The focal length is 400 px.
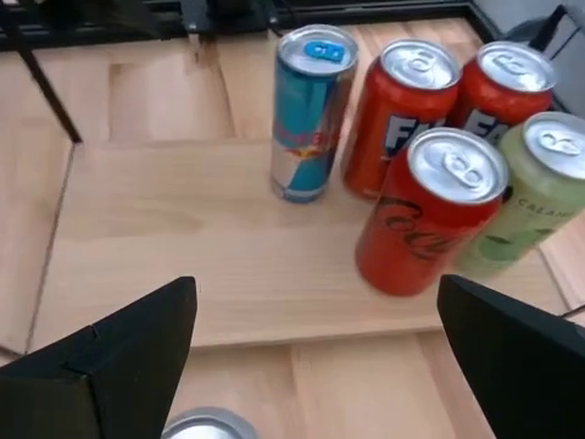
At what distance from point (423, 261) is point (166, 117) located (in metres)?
0.333

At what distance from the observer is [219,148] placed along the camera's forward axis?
376mm

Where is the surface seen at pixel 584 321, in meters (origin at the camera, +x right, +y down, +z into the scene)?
(0.263, 0.092, 0.356)

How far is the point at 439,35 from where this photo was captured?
0.590 m

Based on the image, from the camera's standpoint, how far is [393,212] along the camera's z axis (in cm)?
23.8

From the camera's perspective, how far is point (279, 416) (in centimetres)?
29.0

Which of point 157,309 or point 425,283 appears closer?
point 157,309

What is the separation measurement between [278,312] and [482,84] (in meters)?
0.214

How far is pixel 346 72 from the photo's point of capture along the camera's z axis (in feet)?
0.806

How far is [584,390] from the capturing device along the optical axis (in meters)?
0.062

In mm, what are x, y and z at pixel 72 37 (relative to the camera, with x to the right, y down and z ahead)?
(-284, -235, 501)

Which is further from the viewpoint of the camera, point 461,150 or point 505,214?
point 505,214

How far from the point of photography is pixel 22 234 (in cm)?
35.0

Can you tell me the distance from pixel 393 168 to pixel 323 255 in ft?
0.361

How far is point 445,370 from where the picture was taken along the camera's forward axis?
1.050 feet

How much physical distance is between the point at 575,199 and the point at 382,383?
0.613 ft

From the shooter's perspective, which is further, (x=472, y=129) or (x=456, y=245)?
(x=472, y=129)

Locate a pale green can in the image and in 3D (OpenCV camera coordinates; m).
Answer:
[538, 183], at (0.144, -0.021, 0.232)
